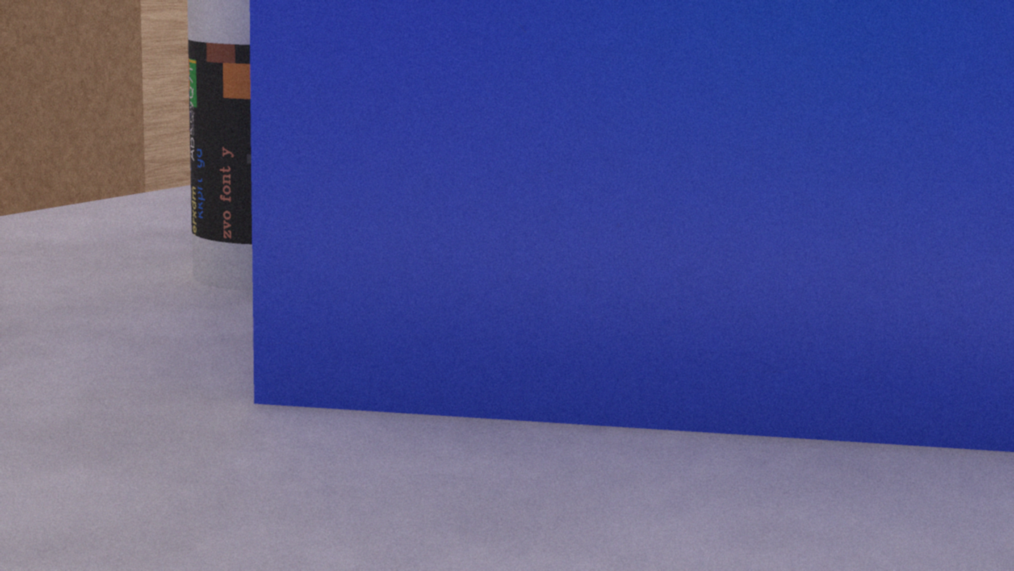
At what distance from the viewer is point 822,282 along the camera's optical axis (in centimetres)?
35.8

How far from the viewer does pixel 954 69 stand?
34.4 centimetres

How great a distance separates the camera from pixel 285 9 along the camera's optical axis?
0.361 m

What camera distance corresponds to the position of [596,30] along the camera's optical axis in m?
0.353

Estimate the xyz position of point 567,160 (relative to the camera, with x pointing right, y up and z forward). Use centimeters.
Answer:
(1.4, 2.8, 36.0)

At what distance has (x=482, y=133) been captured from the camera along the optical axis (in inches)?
14.22

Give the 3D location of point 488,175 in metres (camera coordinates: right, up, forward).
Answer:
(-0.004, 0.025, 0.363)

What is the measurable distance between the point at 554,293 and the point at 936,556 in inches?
4.30

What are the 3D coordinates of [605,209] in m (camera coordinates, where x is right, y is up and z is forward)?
(0.022, 0.017, 0.361)

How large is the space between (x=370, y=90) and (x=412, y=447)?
0.267 feet

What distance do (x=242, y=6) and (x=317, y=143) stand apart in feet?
0.437

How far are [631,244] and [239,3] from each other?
18.1 centimetres

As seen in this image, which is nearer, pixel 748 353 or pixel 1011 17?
pixel 1011 17

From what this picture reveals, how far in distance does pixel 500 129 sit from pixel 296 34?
51mm

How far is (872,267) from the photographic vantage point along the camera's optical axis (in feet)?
1.167

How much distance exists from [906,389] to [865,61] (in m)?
0.075

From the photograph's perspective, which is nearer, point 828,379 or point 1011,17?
point 1011,17

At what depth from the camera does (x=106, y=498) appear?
0.318 m

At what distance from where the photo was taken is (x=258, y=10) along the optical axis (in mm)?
362

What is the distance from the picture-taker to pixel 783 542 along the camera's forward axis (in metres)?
0.304
